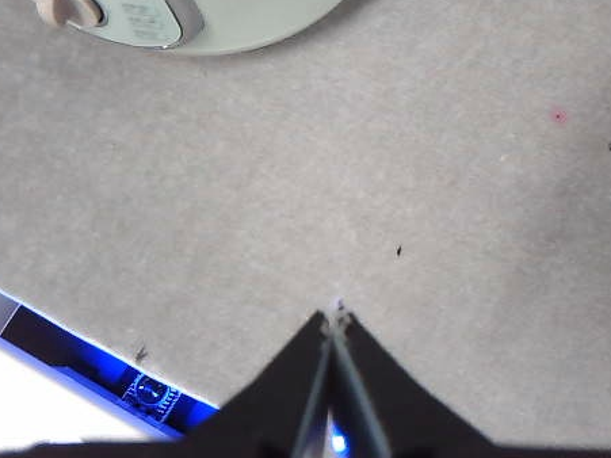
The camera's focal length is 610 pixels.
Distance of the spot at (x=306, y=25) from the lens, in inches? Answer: It's about 14.1 inches away.
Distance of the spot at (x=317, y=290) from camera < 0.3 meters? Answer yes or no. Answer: No
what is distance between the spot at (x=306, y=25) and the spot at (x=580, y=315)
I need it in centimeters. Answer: My estimate is 23.9 centimeters.
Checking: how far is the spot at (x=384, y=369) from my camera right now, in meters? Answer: Depth: 0.102 meters.
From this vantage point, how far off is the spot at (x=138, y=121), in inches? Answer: 15.2 inches from the camera.
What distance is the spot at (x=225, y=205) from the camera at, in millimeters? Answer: Depth: 377 millimeters.
